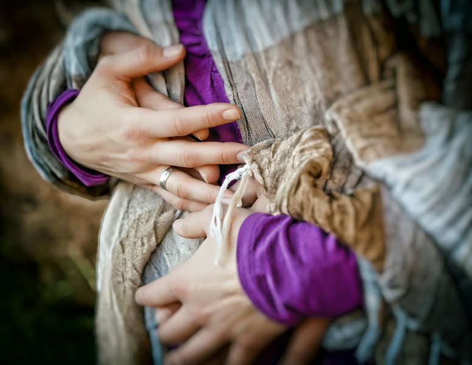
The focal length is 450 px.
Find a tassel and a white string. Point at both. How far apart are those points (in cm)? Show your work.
Tassel: pixel (218, 210), depth ≈ 38.2 cm
White string: pixel (219, 210), depth ≈ 38.3 cm
Offset in the image plane ≈ 0.1 cm
Depth offset = 38.3 - 38.2 = 0.1 cm
Straight-line distance = √(offset in the image plane² + depth offset²) = √(0.1² + 0.1²) = 0.1 cm
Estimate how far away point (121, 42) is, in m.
0.454
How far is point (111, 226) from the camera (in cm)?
45.5
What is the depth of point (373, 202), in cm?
33.1
